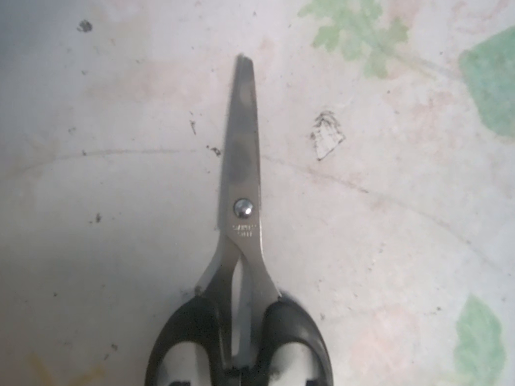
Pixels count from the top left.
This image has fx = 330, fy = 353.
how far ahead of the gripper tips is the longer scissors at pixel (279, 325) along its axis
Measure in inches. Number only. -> 0.5
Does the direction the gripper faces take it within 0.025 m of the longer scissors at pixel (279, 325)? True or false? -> true
